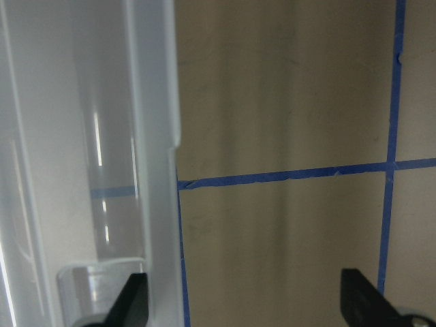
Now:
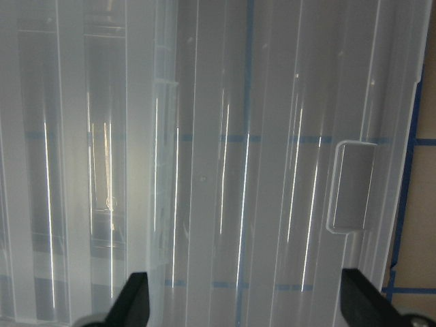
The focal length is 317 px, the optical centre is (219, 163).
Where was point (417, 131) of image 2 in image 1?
[396, 152]
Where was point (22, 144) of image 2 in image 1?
out of view
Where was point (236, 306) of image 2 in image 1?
out of view
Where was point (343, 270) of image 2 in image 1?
on the gripper
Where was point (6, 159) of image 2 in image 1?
out of view
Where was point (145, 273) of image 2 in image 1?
on the gripper
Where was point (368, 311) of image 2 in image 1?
on the gripper
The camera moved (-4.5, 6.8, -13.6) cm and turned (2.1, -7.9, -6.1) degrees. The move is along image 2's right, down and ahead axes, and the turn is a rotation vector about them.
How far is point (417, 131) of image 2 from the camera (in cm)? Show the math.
In image 1: (396, 152)
Lens distortion: small
Without the rotation = (396, 152) rotated by (-2.1, 7.9, 6.1) degrees = (458, 186)
Disparity in y = 186 - 131 = 55 px
Pixels from centre = 186 - 163 = 23 px
Depth = (focal length × move down - pixels from centre × move ahead) / disparity = (317 × 6.8 - 23 × (-13.6)) / 55 = (2155.6 - (-312.8)) / 55 = 2468.4 / 55 = 44.9 cm
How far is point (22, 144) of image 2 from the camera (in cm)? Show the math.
In image 1: out of view, so can't triangulate
Estimated depth ≈ 41.4 cm
